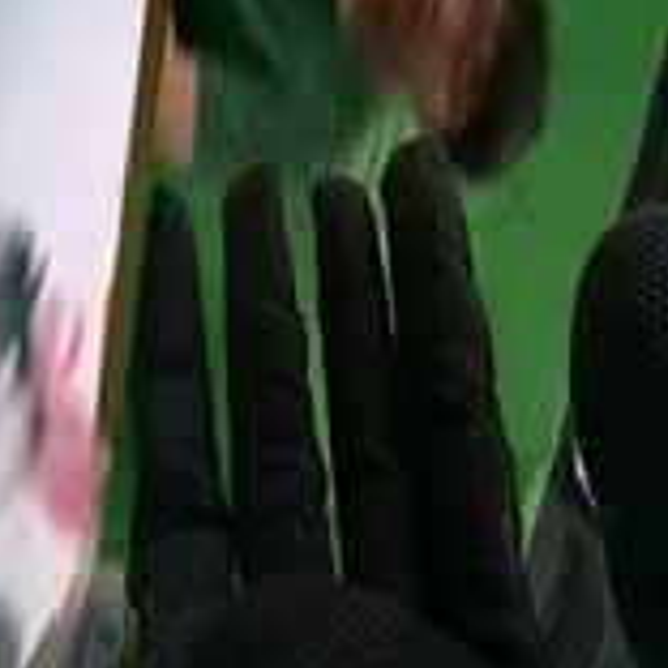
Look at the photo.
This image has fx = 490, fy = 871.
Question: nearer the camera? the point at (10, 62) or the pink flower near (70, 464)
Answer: the point at (10, 62)

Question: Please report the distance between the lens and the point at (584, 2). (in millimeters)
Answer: 1393 millimeters

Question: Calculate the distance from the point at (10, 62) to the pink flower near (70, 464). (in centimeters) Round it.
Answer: 13 centimeters

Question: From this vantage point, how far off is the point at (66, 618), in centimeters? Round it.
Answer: 38 centimeters

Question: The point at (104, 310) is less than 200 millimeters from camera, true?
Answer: no

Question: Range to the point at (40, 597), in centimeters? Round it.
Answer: 33 centimeters

